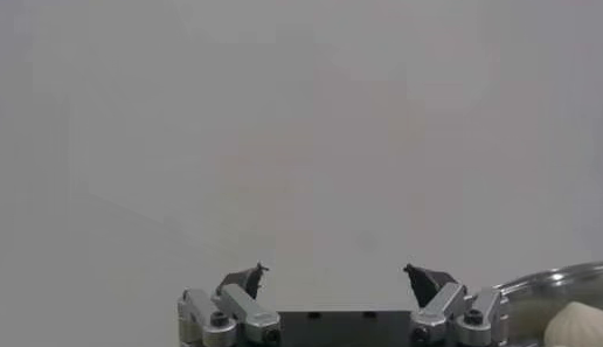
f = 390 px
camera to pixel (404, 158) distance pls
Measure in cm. 57.9 cm.
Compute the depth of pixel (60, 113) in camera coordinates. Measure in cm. 51.8 cm.
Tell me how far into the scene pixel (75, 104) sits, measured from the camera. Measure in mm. 520 mm.
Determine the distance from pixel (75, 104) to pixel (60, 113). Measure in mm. 23 mm.
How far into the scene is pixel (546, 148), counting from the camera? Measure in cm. 61.8 cm.
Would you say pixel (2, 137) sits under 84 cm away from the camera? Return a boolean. True
